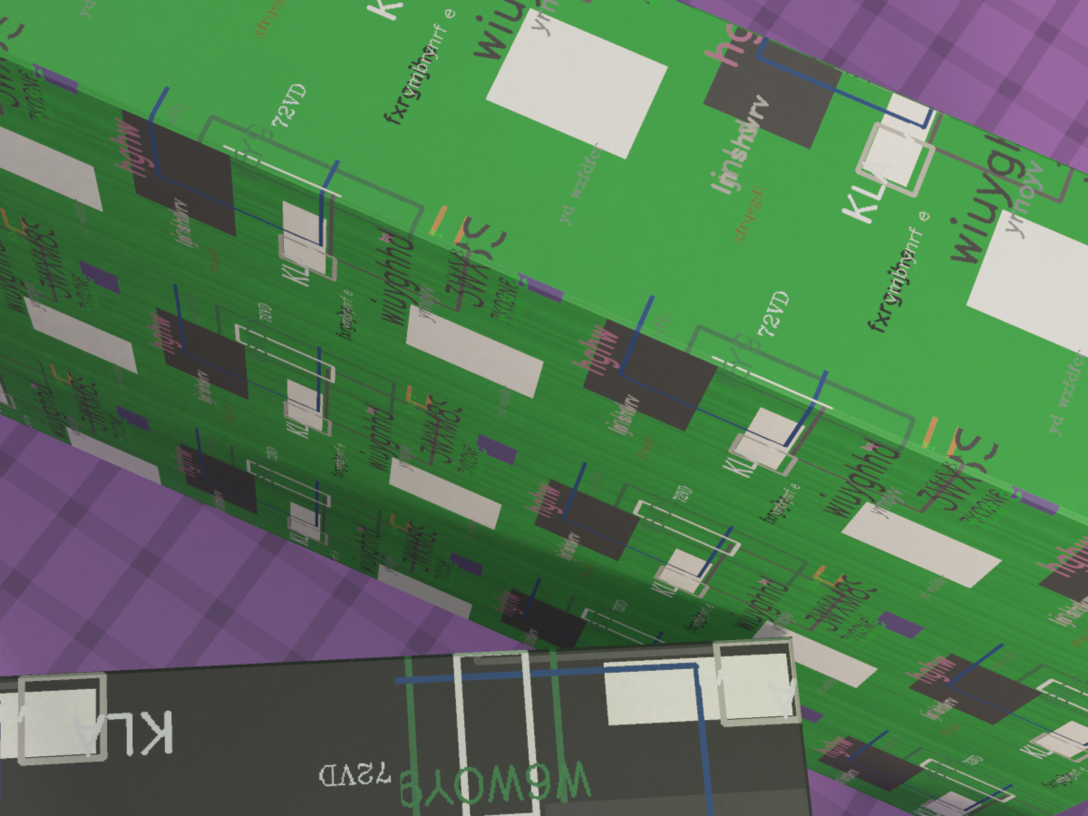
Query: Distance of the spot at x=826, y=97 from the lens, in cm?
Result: about 32.6 cm
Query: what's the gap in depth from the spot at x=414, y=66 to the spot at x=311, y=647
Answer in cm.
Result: about 16.8 cm
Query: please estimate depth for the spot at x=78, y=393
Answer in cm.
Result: about 45.6 cm
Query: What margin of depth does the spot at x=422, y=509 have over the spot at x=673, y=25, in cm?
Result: about 10.4 cm
